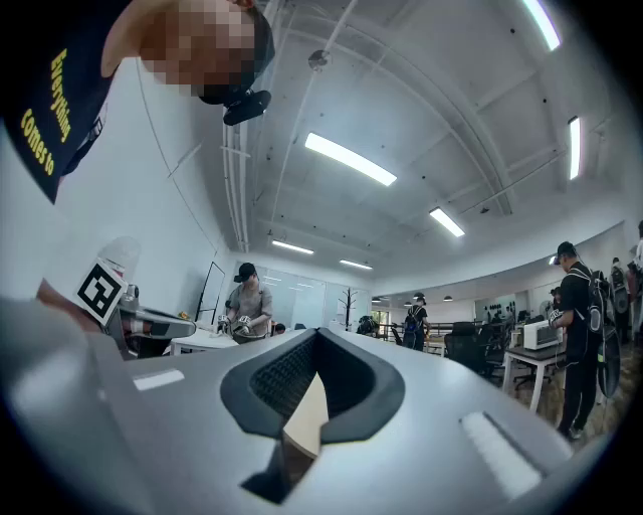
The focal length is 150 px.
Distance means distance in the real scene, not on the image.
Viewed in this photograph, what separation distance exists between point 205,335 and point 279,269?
12.870 ft

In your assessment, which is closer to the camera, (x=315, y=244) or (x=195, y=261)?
(x=195, y=261)

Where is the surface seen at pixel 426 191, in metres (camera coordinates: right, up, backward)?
(2.230, 1.339, -2.697)

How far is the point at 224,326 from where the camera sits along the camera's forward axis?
4.577ft

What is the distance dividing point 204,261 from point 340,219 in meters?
3.487

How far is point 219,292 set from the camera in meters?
3.256

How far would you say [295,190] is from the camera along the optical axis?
3378 mm

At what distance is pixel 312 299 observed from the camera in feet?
17.023

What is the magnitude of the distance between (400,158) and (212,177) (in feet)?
10.567

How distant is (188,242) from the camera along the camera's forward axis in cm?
189.5

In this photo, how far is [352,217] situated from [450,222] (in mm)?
2392

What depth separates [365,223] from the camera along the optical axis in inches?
165.73

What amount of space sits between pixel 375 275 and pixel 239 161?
6.027m

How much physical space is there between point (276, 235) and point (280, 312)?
254.6cm

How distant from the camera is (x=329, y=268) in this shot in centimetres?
577.9

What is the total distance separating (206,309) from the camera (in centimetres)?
241.1

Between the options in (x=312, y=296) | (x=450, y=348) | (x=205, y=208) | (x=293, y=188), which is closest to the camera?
(x=450, y=348)

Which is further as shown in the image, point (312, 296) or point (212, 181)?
point (312, 296)

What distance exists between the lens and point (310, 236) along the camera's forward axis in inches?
188.47

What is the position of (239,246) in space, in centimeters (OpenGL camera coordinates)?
(-249.2, 24.4, -431.6)

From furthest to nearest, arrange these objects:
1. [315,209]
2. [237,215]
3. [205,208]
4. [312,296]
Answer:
[312,296] → [315,209] → [237,215] → [205,208]

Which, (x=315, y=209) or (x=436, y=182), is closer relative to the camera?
(x=436, y=182)

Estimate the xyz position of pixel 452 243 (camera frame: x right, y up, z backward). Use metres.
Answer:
(3.737, 0.312, -3.513)
